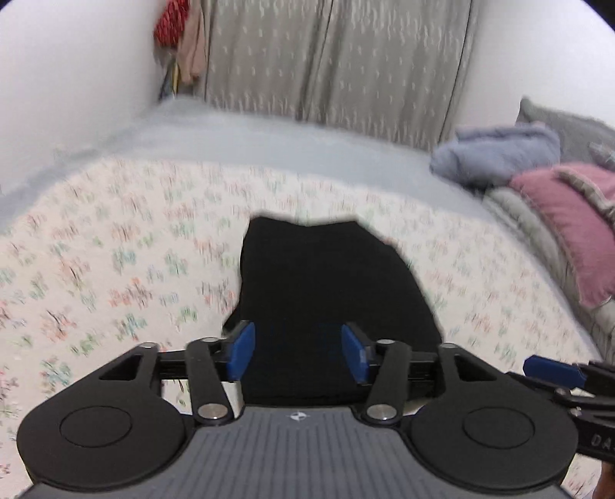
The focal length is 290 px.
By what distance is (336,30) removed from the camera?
1.647 m

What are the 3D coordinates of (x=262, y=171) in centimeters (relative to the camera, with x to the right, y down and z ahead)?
(-8.4, -21.8, 64.3)

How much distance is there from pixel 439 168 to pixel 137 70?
2.075m

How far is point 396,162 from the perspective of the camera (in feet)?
3.428

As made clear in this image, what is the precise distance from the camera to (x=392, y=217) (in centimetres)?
58.7

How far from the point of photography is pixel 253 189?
1.833 ft

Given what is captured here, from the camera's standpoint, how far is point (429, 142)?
214.6 cm

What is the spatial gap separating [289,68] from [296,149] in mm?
1519

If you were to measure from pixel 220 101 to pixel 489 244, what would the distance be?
2.199 m

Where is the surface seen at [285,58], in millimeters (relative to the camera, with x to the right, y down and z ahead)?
(-101, -1598, 1804)

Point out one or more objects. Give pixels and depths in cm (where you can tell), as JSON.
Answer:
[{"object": "black pants", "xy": [330, 291]}, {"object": "grey patterned curtain", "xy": [338, 57], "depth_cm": 178.9}, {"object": "pink cushion", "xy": [568, 222]}, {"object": "lavender-blue towel", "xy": [496, 153], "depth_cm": 90.9}]

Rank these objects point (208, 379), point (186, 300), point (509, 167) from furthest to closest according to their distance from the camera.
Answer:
point (509, 167) > point (186, 300) > point (208, 379)

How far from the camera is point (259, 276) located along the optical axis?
1.118 feet

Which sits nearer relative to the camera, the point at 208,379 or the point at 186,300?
the point at 208,379

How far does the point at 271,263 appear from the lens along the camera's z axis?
361mm

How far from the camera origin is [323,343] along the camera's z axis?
0.274 m

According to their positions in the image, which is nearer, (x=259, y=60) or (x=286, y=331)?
(x=286, y=331)

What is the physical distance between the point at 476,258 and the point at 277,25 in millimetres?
2198
